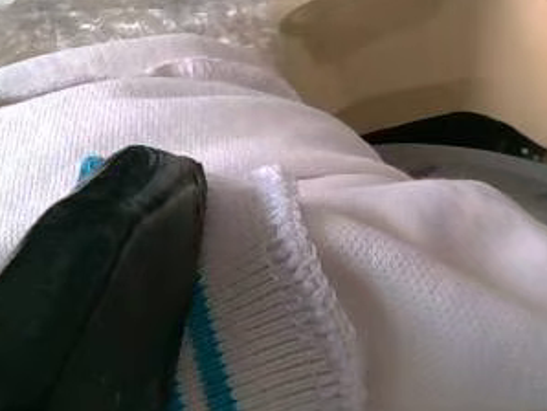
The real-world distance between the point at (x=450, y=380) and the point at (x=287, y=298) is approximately 1in.
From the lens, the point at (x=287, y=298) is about 4in away.
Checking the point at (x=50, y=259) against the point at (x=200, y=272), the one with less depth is the point at (x=50, y=259).
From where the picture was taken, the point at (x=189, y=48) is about 9in away.
